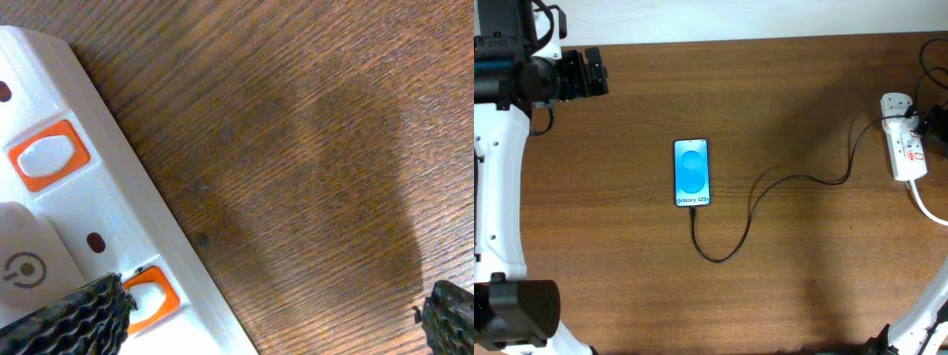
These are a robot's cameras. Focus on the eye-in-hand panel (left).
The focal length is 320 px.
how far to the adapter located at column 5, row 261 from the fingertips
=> About 6.9 cm
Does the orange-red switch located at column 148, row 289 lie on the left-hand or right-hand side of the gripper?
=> Left
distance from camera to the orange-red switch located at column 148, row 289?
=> About 10.0 cm
